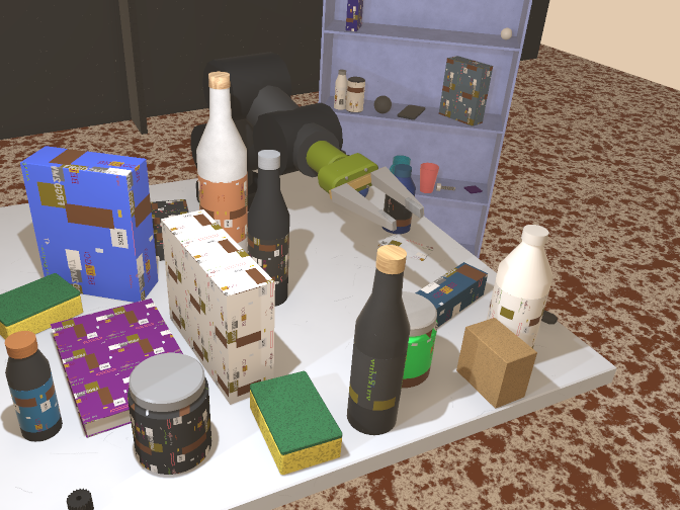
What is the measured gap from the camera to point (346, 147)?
269.5 cm

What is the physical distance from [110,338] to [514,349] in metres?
0.513

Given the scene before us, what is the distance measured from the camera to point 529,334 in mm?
834

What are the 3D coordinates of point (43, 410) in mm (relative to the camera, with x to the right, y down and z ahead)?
(-323, 169, 686)

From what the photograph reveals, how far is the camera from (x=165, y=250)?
0.843 metres

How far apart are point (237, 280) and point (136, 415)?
6.97 inches

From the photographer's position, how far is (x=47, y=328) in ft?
2.846

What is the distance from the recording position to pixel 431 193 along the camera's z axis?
100.57 inches

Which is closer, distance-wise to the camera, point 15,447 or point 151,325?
point 15,447

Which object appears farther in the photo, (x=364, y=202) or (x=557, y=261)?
(x=557, y=261)

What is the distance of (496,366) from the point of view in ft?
2.557

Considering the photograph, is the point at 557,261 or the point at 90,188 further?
the point at 557,261

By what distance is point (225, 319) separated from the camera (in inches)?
27.98

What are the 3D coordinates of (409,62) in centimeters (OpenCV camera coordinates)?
(26.6, -74.1, 247.5)

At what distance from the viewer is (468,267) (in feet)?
3.284

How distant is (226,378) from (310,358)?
135 millimetres

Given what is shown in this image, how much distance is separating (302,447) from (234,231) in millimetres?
428
